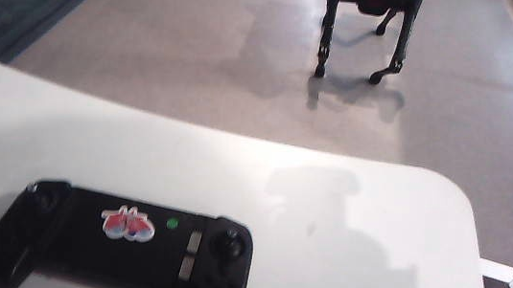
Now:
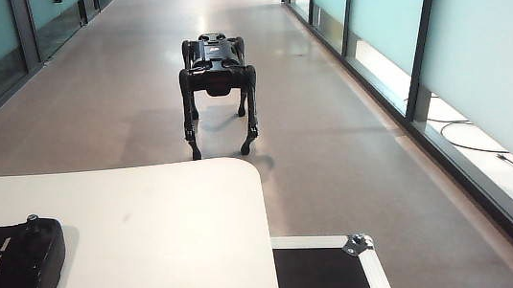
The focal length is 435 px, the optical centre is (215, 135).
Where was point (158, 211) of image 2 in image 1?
[349, 233]
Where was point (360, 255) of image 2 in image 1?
out of view
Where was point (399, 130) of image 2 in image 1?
out of view
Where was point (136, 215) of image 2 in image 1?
[323, 230]
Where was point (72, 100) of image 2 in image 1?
out of view
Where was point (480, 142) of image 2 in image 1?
out of view
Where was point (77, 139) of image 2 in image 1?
[199, 18]
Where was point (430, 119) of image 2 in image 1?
out of view
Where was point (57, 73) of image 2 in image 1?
out of view
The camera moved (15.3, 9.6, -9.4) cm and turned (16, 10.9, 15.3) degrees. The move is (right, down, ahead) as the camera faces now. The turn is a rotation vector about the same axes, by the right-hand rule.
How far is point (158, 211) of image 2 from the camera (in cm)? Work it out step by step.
In image 1: (349, 233)
Lens distortion: small
Corrected for the turn = (349, 233) rotated by (-16, -10.9, -15.3) degrees = (310, 332)
Disparity in x = 310 - 158 = 152 px
Pixels from centre = 310 - 215 = 95 px
Depth = (focal length * move right - pixels from centre * move ahead) / disparity = (435 * 15.3 - 95 * (-9.4)) / 152 = (6655.5 - (-893)) / 152 = 7548.5 / 152 = 49.7 cm
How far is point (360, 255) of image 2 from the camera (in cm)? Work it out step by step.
In image 1: out of view, so can't triangulate
Depth: about 68.3 cm
